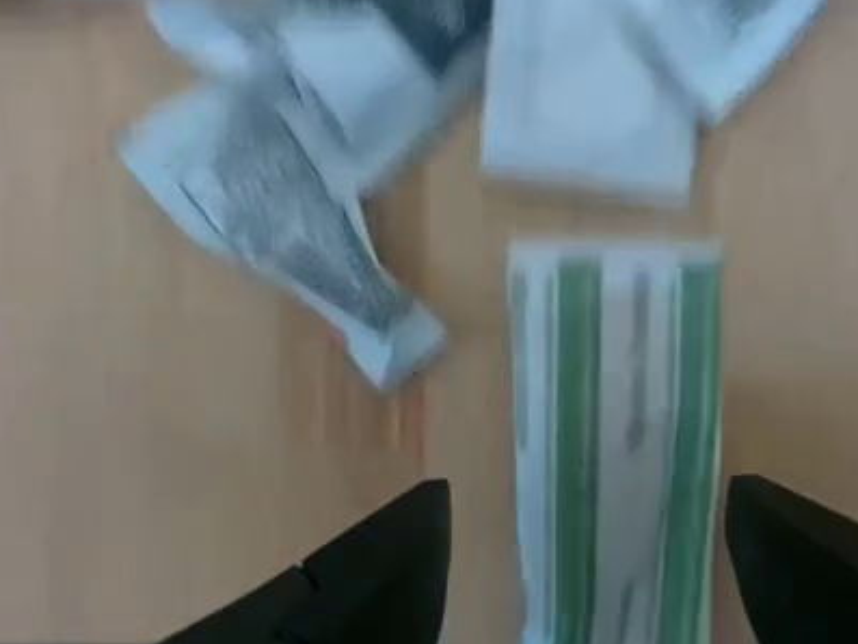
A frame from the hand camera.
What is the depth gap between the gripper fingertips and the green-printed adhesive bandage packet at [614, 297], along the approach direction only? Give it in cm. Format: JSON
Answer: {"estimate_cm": 1.9}
